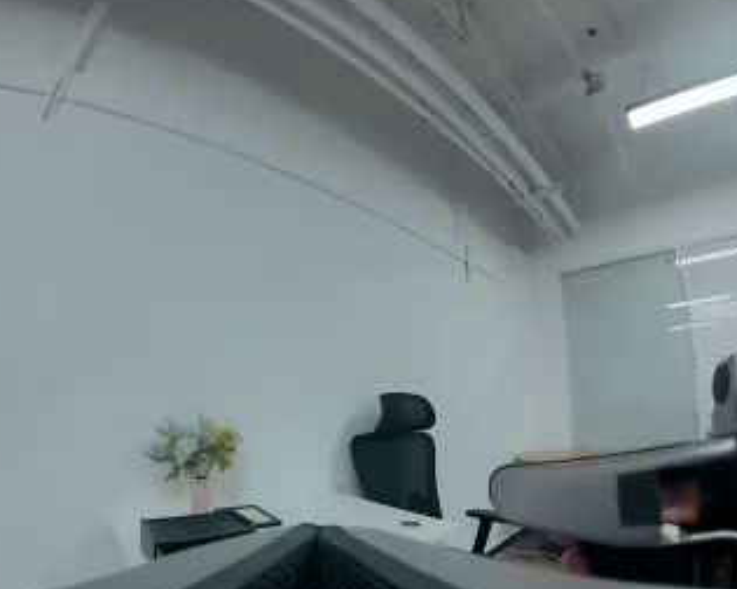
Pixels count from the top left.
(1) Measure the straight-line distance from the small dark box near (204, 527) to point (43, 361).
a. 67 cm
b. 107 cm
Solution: a
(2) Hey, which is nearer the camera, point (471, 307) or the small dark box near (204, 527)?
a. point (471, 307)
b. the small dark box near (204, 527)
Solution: b
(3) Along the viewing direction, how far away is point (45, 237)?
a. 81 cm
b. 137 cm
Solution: a
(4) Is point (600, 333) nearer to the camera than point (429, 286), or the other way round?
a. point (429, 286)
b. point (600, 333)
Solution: a
